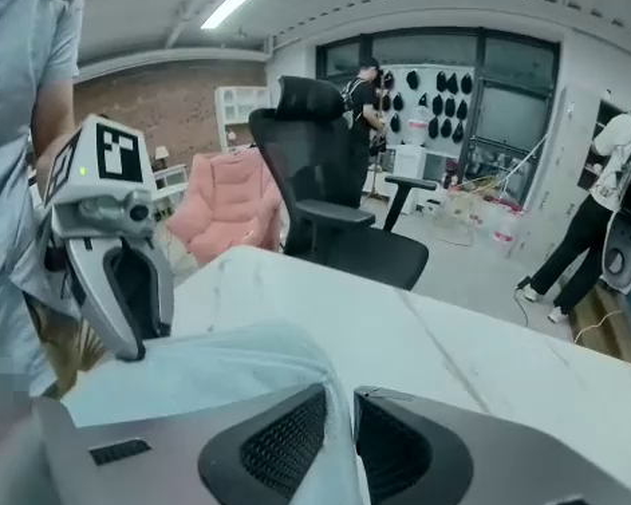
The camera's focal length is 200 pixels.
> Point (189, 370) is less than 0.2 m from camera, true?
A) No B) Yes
B) Yes
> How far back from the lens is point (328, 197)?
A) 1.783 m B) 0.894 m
B) 0.894 m
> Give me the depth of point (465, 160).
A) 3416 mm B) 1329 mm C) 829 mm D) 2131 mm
D) 2131 mm
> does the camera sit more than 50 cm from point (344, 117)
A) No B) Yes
B) Yes
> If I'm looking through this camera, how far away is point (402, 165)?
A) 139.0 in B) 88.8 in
B) 88.8 in
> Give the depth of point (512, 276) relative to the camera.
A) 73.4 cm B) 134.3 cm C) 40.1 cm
B) 134.3 cm
